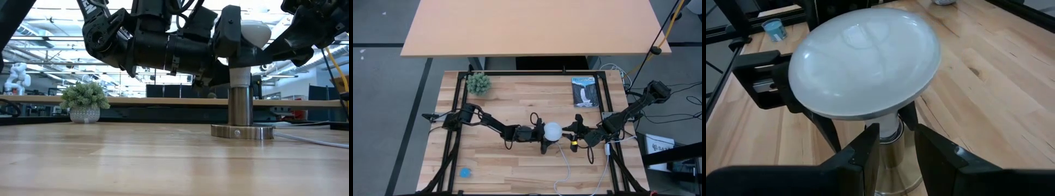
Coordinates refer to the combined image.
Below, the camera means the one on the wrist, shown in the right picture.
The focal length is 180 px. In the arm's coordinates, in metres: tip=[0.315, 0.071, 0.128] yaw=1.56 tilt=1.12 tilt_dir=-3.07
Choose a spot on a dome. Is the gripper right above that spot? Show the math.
Dome: pixel (838, 116)
Spot straight below the gripper: (899, 130)
Offset right in the picture ≈ -0.031 m
Offset up in the picture ≈ -0.002 m
Picture right, in the arm's axes = (cos(yaw), sin(yaw)) = (cos(1.56), sin(1.56)) = (0.011, 1.000)
Picture up, in the arm's axes = (-sin(yaw), cos(yaw)) = (-1.000, 0.011)
Move = offset right * picture right + offset up * picture up = -0.031 * (0.011, 1.000) + (-0.002) * (-1.000, 0.011) = (0.002, -0.031) m
Target = tip + move = (0.315, 0.071) + (0.002, -0.031) = (0.317, 0.040) m
Distance to move = sqrt(0.002^2 + (-0.031)^2) = 0.031 m
Lined up (within 0.02 m)? 0.031 >= 0.02, so no
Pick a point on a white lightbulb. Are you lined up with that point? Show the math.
White lightbulb: pixel (864, 60)
Spot straight below the gripper: (899, 130)
Offset right in the picture ≈ -0.015 m
Offset up in the picture ≈ 0.029 m
Picture right, in the arm's axes = (cos(yaw), sin(yaw)) = (cos(1.56), sin(1.56)) = (0.011, 1.000)
Picture up, in the arm's axes = (-sin(yaw), cos(yaw)) = (-1.000, 0.011)
Move = offset right * picture right + offset up * picture up = -0.015 * (0.011, 1.000) + 0.029 * (-1.000, 0.011) = (-0.029, -0.015) m
Target = tip + move = (0.315, 0.071) + (-0.029, -0.015) = (0.286, 0.056) m
Distance to move = sqrt((-0.029)^2 + (-0.015)^2) = 0.033 m
Lined up (within 0.02 m)? 0.033 >= 0.02, so no
